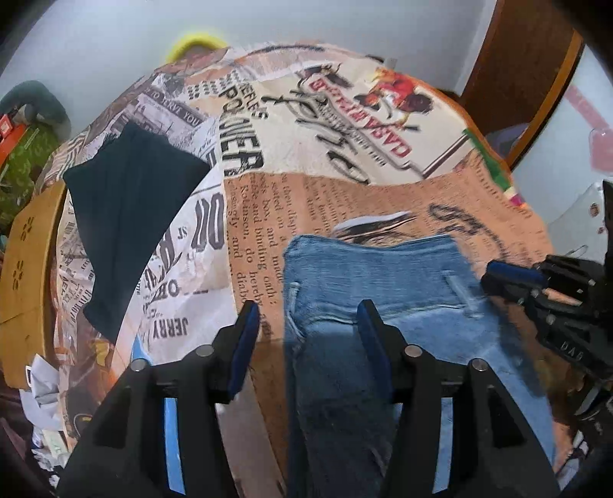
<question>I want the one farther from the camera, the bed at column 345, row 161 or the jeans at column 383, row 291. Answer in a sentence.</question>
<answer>Between the bed at column 345, row 161 and the jeans at column 383, row 291, the one lying at greater depth is the bed.</answer>
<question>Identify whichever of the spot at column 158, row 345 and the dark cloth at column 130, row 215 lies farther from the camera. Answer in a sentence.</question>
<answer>Of the spot at column 158, row 345 and the dark cloth at column 130, row 215, the one with the larger depth is the dark cloth at column 130, row 215.</answer>
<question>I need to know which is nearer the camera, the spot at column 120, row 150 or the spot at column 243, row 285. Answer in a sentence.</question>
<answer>In this photo, of the spot at column 120, row 150 and the spot at column 243, row 285, the one closer to the camera is the spot at column 243, row 285.</answer>
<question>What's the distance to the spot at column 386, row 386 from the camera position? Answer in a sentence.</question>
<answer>The range from the camera to the spot at column 386, row 386 is 72mm.</answer>
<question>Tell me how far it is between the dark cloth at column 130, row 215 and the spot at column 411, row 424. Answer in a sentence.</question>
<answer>The distance from the dark cloth at column 130, row 215 to the spot at column 411, row 424 is 323mm.</answer>
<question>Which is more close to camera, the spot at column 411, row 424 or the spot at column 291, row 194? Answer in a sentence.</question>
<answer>Of the spot at column 411, row 424 and the spot at column 291, row 194, nearest the camera position is the spot at column 411, row 424.</answer>
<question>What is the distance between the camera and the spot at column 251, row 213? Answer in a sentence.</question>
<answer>The distance from the camera to the spot at column 251, row 213 is 205mm.</answer>
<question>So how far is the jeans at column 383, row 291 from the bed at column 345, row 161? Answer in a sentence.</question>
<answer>The segment joining the jeans at column 383, row 291 and the bed at column 345, row 161 has a length of 192mm.</answer>
